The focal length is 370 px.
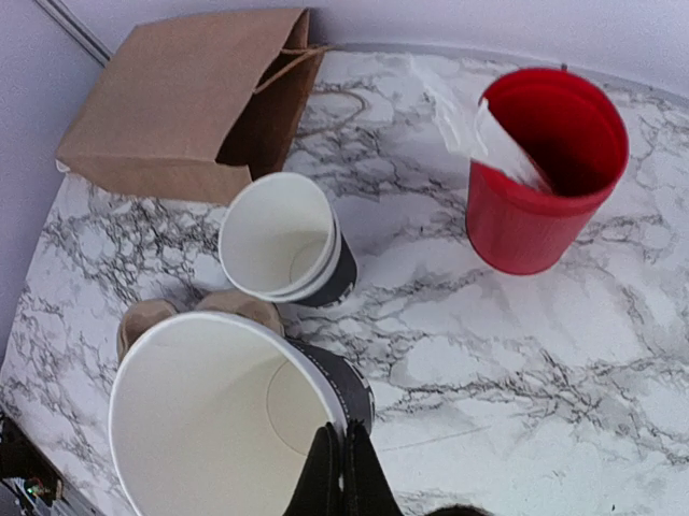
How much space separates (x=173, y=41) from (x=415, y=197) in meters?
0.392

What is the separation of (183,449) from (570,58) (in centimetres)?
54.7

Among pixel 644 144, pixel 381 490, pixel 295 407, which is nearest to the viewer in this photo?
pixel 381 490

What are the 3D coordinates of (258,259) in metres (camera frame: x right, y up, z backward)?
(-0.055, -0.003, -0.263)

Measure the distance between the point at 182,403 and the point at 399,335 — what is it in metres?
0.235

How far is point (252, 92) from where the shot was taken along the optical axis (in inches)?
13.31

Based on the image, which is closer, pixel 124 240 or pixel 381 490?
pixel 381 490

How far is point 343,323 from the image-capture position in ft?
1.135

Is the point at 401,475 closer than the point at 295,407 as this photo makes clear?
No

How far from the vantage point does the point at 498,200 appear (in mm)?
211

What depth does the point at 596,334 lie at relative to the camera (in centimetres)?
27.4

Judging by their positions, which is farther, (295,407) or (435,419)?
(435,419)

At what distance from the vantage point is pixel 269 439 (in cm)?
14.9

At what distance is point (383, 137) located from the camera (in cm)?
40.0

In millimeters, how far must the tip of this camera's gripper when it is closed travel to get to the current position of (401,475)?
246

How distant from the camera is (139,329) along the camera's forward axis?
1.234ft

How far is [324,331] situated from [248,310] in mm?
75

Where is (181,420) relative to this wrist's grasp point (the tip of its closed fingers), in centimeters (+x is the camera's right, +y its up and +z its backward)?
(-6.0, -1.1, -3.0)

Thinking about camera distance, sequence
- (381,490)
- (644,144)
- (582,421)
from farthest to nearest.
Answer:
(644,144) → (582,421) → (381,490)

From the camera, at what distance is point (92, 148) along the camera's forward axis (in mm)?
370

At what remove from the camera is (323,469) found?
7.1cm

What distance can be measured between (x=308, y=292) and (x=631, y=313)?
0.974 ft

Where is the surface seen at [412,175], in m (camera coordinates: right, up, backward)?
(0.080, 0.082, -0.375)

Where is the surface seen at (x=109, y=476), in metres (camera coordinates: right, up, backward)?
(-0.294, -0.288, -0.360)

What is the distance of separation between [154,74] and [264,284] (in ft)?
1.153

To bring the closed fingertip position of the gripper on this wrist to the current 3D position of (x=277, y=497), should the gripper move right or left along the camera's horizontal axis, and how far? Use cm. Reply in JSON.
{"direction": "left", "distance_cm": 2.5}

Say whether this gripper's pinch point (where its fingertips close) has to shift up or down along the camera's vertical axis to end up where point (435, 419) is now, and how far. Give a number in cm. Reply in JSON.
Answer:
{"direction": "down", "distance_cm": 9.2}
